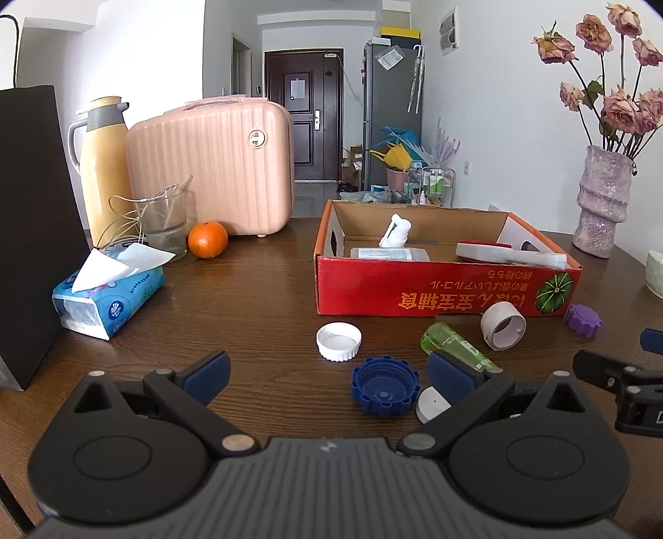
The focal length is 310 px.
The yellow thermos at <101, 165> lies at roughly 453 millimeters from the camera.
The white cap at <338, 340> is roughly 41 millimeters across.
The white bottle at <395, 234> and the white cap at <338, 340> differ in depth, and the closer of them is the white cap.
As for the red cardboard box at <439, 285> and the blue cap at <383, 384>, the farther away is the red cardboard box.
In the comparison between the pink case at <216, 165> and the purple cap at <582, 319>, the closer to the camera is the purple cap.
